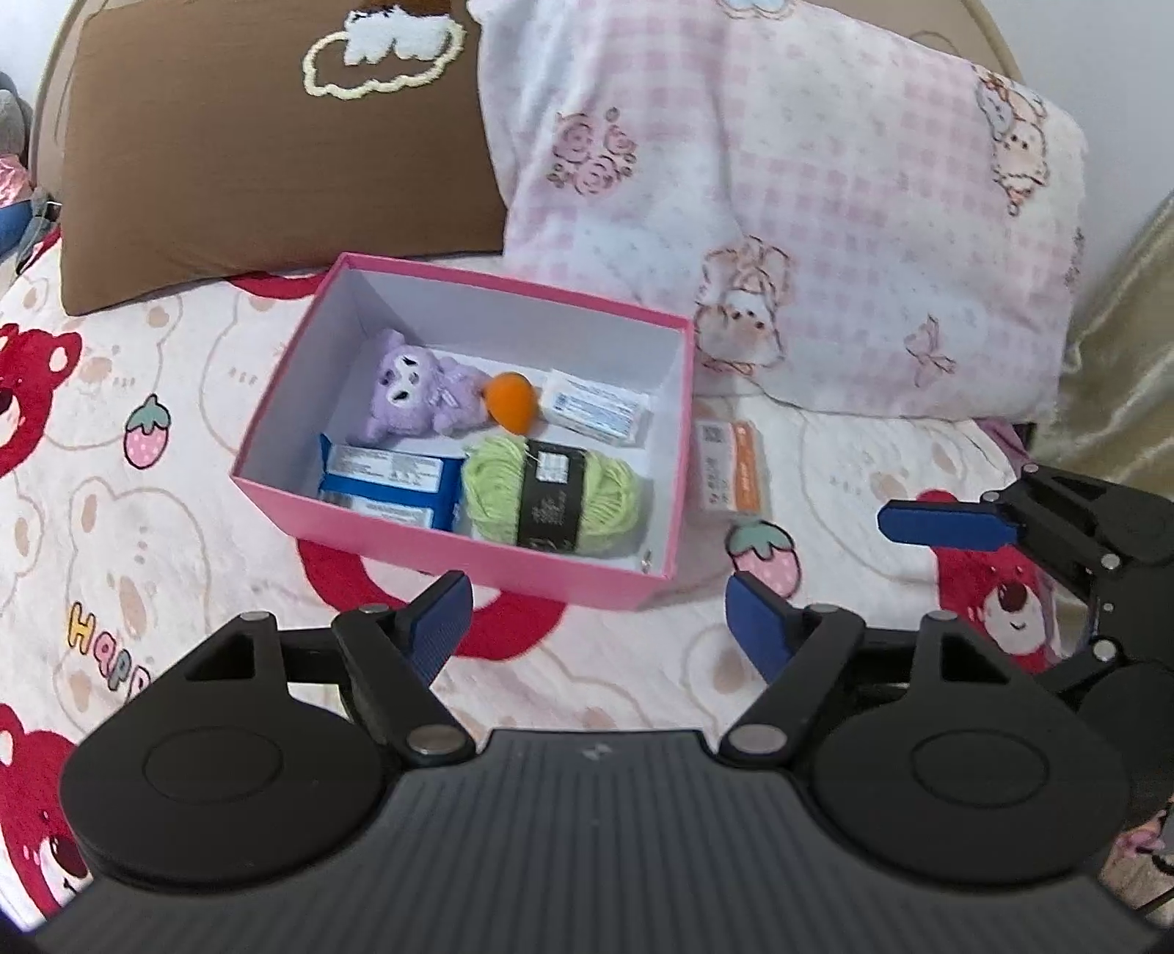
Question: how far is the purple plush toy from the camera along each axis (x right, y down, z forward)? give three numbers in centimetres.
Answer: -13.8, -4.7, 41.7

Question: Relative to the camera, what is the 3D location of the orange ball? Give three values in centimetres along the axes x right, y down, z forward.
Answer: -6.4, -4.4, 43.3

Question: The camera defines the axes x right, y down, z forward. What's the position of the green yarn skein relative to it in centimetres?
Answer: -2.8, 2.9, 36.1

